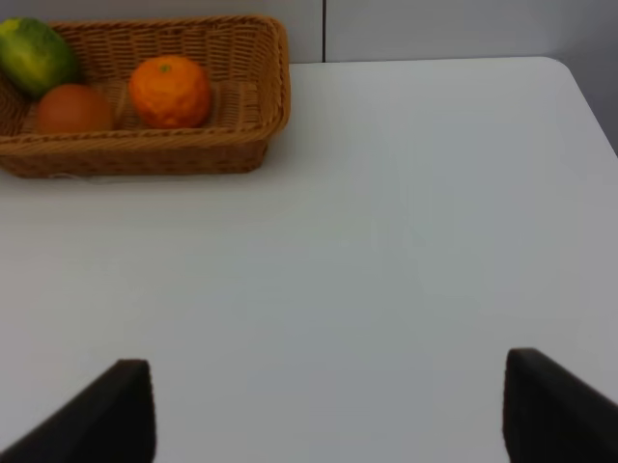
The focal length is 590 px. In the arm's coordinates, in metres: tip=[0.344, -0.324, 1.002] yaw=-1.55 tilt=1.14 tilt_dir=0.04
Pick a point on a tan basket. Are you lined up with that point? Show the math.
Tan basket: at (146, 145)
Where the gripper would land if lowered straight down: below the image
Error right in the image ~ -0.132 m
Error up in the image ~ 0.325 m
Image right, in the arm's axes = (cos(yaw), sin(yaw)) = (cos(-1.55), sin(-1.55)) = (0.021, -1.000)
Image up, in the arm's axes = (-sin(yaw), cos(yaw)) = (1.000, 0.021)
Move = error right * image right + error up * image up = -0.132 * (0.021, -1.000) + 0.325 * (1.000, 0.021) = (0.322, 0.139) m
New position = tip + move = (0.344, -0.324) + (0.322, 0.139) = (0.666, -0.185) m
Distance to move = sqrt(0.322**2 + 0.139**2) = 0.351 m
Lined up (within 0.02 m)? 0.351 >= 0.02, so no
